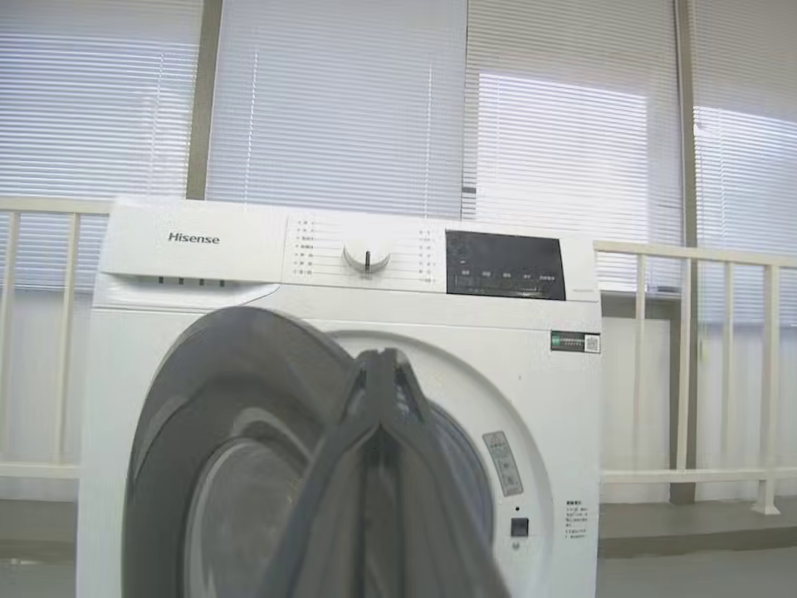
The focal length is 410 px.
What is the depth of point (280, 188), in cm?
136.4
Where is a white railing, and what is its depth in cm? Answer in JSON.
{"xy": [767, 470], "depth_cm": 131.3}
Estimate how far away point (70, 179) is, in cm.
128.5
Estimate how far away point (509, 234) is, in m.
0.51
